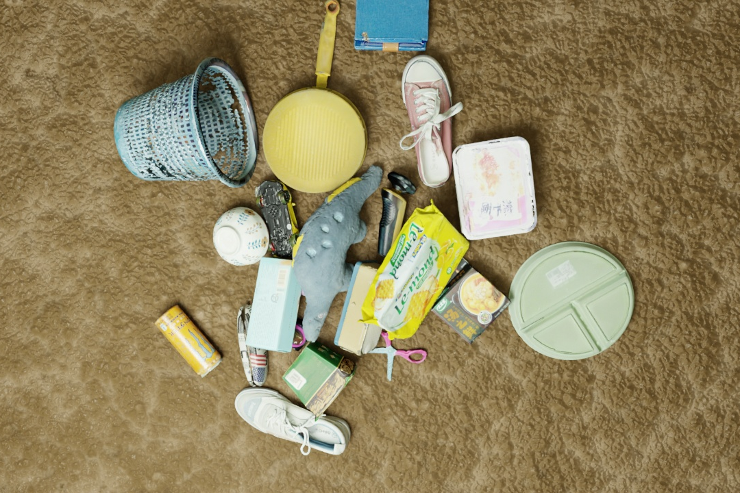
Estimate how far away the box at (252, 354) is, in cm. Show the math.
Endpoints: (243, 305), (260, 386)
Real size ≈ 16.2 cm
Apparent size = √((260 − 243)² + (386 − 305)²) = 83 px
Focal length ≈ 630 px
Depth = focal length × real size / apparent size = 630 × 16.2 / 83 = 123.0 cm
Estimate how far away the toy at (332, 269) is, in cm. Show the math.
Endpoints: (371, 165), (311, 342)
Real size ≈ 34.3 cm
Apparent size = √((371 − 311)² + (342 − 165)²) = 187 px
Depth = focal length × real size / apparent size = 630 × 34.3 / 187 = 115.6 cm
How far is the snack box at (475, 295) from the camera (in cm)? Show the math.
Endpoints: (458, 265), (506, 308)
Real size ≈ 12.2 cm
Apparent size = √((506 − 458)² + (308 − 265)²) = 64 px
Depth = focal length × real size / apparent size = 630 × 12.2 / 64 = 120.1 cm
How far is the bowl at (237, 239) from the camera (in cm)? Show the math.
Endpoints: (240, 206), (240, 266)
Real size ≈ 11.3 cm
Apparent size = 266 − 206 = 60 px
Depth = focal length × real size / apparent size = 630 × 11.3 / 60 = 118.7 cm
